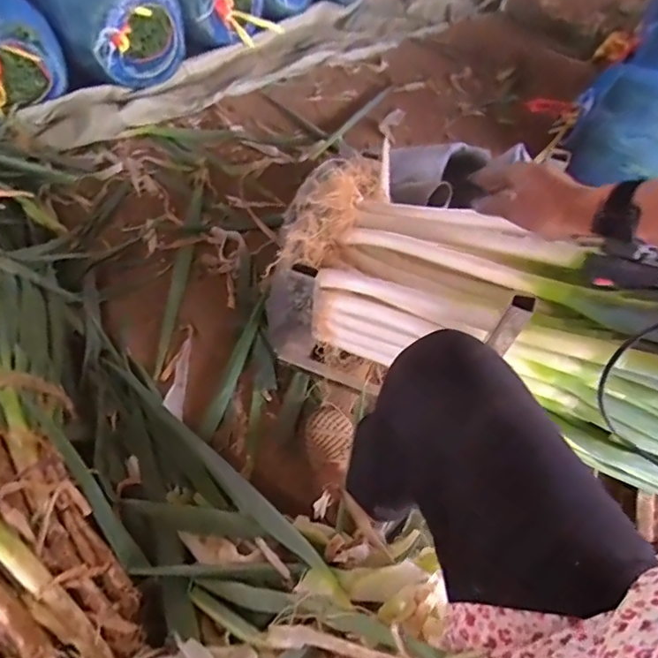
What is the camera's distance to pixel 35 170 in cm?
114.4

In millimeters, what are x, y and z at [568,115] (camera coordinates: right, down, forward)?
(662, -594, 1473)

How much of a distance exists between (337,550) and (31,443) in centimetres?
44.0

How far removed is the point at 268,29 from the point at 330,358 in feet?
3.819

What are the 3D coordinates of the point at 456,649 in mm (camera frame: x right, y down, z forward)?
(107, 271, 436)

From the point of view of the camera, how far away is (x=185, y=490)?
2.561 ft

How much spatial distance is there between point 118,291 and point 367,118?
0.875m

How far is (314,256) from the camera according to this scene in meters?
0.704

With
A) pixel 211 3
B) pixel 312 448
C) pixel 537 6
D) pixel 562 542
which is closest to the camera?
pixel 562 542

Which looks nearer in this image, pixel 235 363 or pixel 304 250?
pixel 304 250

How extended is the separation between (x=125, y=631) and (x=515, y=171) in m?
0.673

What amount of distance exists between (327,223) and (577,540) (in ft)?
1.601

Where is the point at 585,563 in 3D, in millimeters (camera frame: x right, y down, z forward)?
(191, 176, 394)

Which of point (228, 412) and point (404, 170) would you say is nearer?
point (228, 412)

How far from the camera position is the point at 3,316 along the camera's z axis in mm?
767

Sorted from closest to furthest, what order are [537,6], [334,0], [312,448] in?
[312,448], [334,0], [537,6]

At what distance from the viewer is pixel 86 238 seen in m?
1.084

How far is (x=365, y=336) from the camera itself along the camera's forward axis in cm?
74.8

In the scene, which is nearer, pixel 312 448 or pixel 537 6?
pixel 312 448

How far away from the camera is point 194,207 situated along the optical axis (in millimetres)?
1203

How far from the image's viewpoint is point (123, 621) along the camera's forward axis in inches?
23.00

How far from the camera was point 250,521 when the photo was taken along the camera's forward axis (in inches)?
26.54

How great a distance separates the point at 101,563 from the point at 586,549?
21.62 inches
